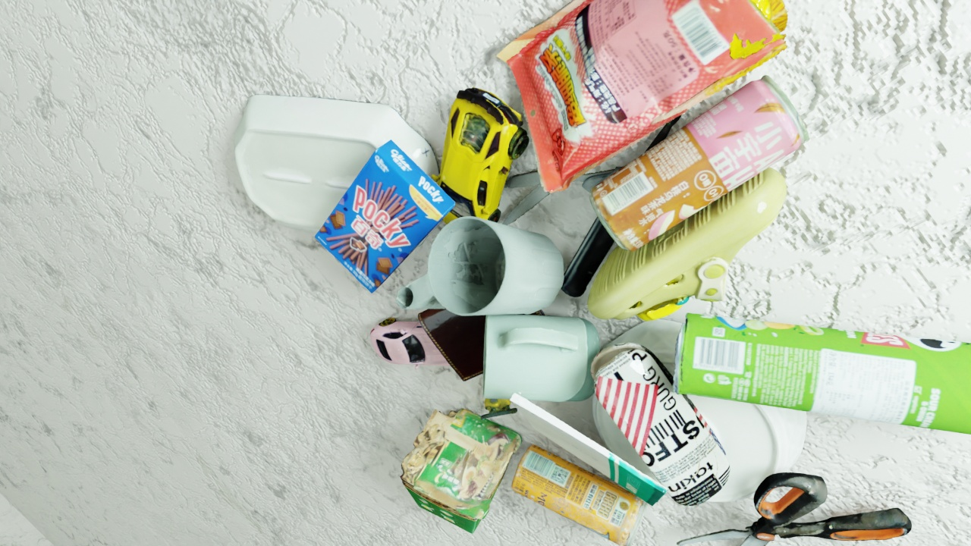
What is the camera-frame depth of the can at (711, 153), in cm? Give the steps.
Edges: (603, 226), (790, 101)
Physical size across the view: about 16.2 cm
Apparent size = sqrt((790 - 603)^2 + (226 - 101)^2) = 225 px
Focal length: about 700 px
Depth = focal length * physical size / apparent size = 700 * 16.2 / 225 = 50.4 cm
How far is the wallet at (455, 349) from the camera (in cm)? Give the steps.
Edges: (462, 316), (462, 380)
Physical size across the view: about 6.7 cm
Apparent size = 380 - 316 = 64 px
Depth = focal length * physical size / apparent size = 700 * 6.7 / 64 = 73.3 cm
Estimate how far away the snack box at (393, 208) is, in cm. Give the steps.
Edges: (423, 170), (338, 260)
Physical size across the view: about 12.1 cm
Apparent size = sqrt((423 - 338)^2 + (260 - 170)^2) = 124 px
Depth = focal length * physical size / apparent size = 700 * 12.1 / 124 = 68.3 cm
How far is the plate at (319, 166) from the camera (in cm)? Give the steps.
Edges: (234, 160), (437, 172)
Physical size across the view: about 21.3 cm
Apparent size = sqrt((437 - 234)^2 + (172 - 160)^2) = 203 px
Depth = focal length * physical size / apparent size = 700 * 21.3 / 203 = 73.4 cm
